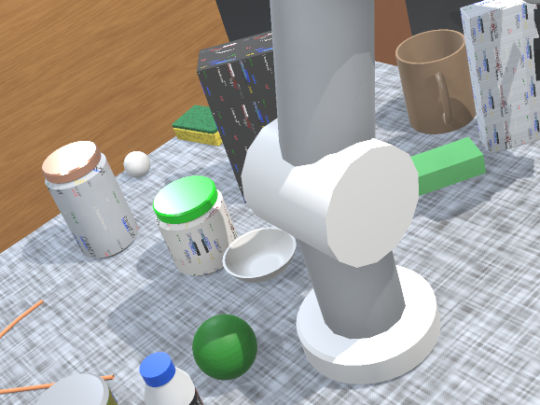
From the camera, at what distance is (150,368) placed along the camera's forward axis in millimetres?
721

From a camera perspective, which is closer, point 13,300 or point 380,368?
point 380,368

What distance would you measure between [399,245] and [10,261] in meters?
0.553

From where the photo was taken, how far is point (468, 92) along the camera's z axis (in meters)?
1.069

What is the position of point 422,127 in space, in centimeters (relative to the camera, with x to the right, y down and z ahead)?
(20.7, -10.2, 109.3)

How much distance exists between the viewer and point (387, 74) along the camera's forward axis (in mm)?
1261

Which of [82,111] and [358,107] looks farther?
[82,111]

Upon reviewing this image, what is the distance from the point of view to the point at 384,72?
1268mm

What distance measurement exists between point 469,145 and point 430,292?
10.53 inches

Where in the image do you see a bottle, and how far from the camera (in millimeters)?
[173, 396], 722 millimeters

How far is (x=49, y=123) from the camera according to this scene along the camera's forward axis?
1.443 metres

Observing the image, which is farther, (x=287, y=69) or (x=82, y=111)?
(x=82, y=111)

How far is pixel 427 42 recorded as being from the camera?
43.48 inches

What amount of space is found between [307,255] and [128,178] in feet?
1.810

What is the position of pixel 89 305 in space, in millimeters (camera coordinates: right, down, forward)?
(-225, 128, 999)

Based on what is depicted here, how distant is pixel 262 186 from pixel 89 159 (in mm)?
365

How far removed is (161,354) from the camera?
0.731 meters

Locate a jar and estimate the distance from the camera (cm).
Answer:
[90, 200], 101.4 cm

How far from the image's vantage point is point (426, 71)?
1.034 m
